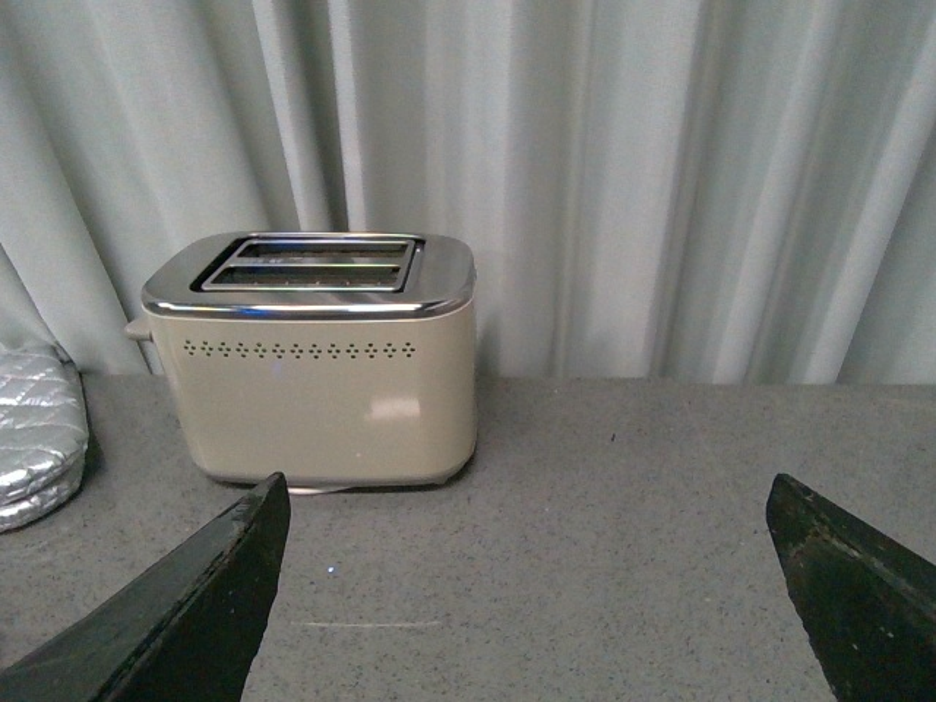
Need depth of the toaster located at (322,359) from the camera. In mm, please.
424 mm
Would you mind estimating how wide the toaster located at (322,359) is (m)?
0.239 m
